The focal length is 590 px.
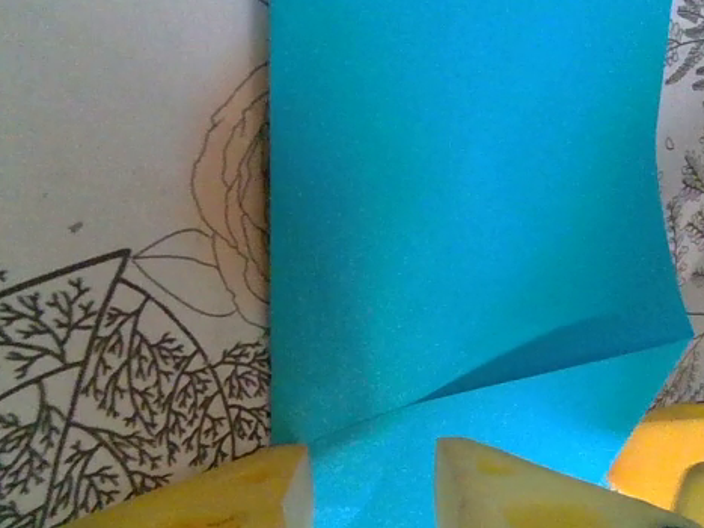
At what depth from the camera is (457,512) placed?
7.5 cm

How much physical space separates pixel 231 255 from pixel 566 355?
8.1cm

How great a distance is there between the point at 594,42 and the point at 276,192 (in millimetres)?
73

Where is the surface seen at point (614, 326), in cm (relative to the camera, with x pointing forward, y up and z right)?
(13.6, -1.5, 6.1)

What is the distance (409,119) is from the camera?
0.091 m

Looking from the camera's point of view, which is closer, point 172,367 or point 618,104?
point 172,367

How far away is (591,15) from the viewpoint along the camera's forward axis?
0.110 metres

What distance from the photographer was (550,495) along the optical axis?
0.071m

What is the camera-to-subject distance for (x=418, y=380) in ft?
0.341

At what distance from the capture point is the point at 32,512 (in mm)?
73

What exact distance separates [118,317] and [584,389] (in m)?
0.104

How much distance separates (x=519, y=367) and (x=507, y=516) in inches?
2.12

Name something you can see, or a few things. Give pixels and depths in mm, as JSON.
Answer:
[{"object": "paper", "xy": [477, 163], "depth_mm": 102}]

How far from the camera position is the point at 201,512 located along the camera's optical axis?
72 mm

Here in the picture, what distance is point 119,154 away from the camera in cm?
6.9

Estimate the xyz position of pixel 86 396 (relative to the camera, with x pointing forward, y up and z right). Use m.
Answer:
(0.074, -0.016, -0.033)

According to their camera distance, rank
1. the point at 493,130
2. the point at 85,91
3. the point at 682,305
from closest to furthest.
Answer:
1. the point at 85,91
2. the point at 493,130
3. the point at 682,305

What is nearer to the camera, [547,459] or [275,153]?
[275,153]
